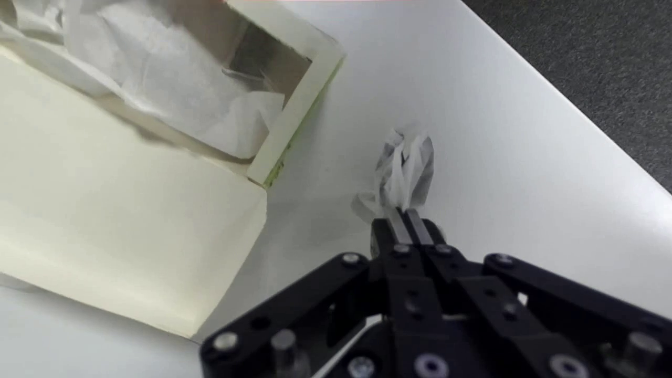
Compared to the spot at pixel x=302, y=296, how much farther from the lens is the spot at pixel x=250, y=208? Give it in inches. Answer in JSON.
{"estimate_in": 8.8}

